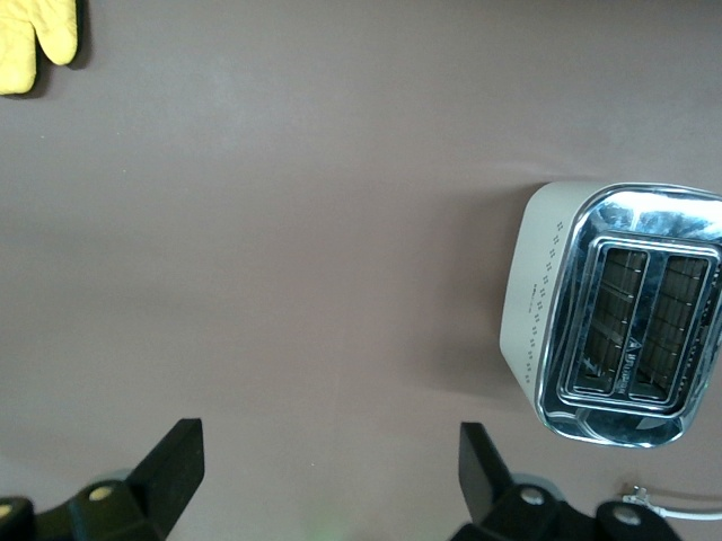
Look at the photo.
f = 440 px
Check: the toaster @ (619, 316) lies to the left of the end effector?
Nope
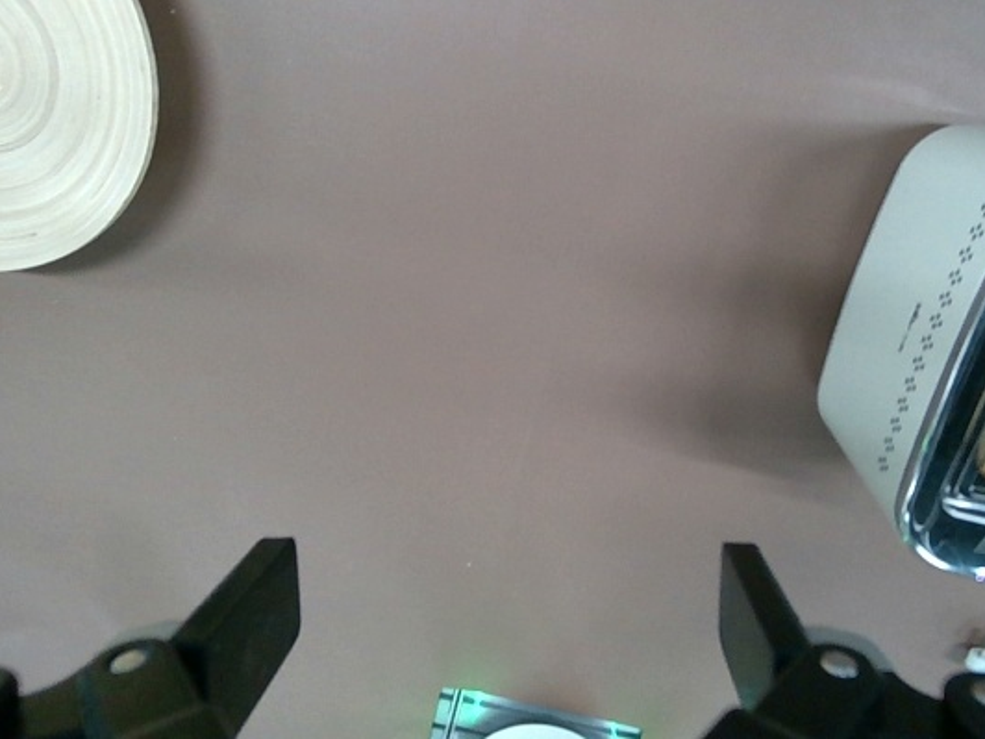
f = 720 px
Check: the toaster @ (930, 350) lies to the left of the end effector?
Nope
